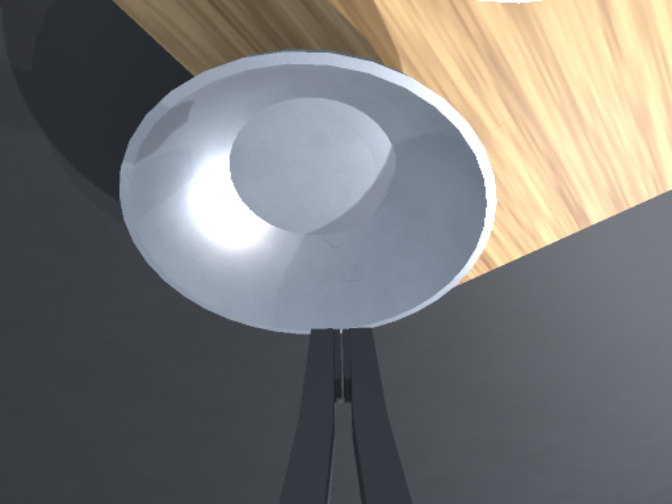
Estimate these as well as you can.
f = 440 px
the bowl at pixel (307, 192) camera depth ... 182 millimeters.
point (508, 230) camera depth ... 204 millimeters.
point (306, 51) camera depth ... 108 millimeters.
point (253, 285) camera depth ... 195 millimeters.
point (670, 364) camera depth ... 294 millimeters.
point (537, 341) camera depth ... 273 millimeters.
